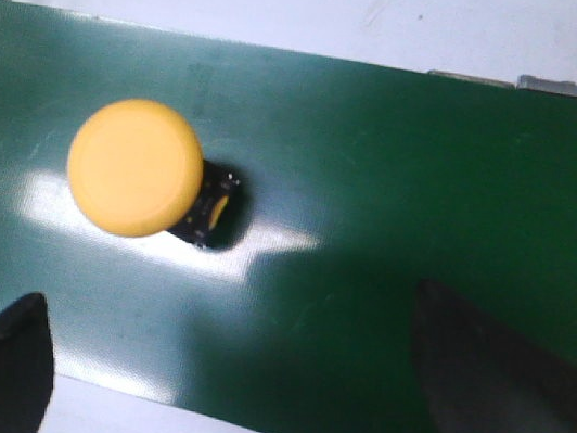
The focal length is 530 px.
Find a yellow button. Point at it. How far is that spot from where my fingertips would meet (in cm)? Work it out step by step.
Where the fingertips would meet: pixel (240, 329), depth ≈ 11.7 cm
Yellow button: pixel (133, 166), depth ≈ 14.2 cm
Forward = object depth − fingertip depth = 14.2 − 11.7 = 2.5 cm
Right of the fingertips ≈ -2.7 cm
Down from the fingertips ≈ -3.6 cm
Straight-line distance = √(forward² + right² + down²) = √(2.5² + (-2.7)² + (-3.6)²) = 5.1 cm
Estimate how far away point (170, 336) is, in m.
0.209
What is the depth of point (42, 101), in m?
0.230
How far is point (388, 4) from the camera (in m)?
0.289
